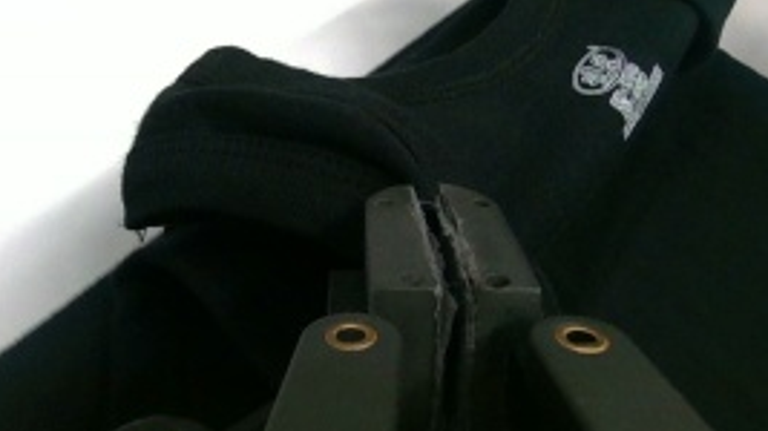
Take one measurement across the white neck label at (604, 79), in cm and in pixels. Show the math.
Real size ≈ 2.3 cm
Endpoints: (577, 63), (646, 104)
Size in pixels = sqrt((646 - 577)^2 + (104 - 63)^2) = 80 px
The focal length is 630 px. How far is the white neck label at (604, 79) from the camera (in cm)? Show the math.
Distance = focal length * real size / size in pixels = 630 * 2.3 / 80 = 18.1 cm
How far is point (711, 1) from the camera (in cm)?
20.3
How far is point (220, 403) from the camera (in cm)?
14.7
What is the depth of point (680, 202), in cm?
23.8
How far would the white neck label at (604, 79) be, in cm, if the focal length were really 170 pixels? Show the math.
Distance = focal length * real size / size in pixels = 170 * 2.3 / 80 = 4.9 cm
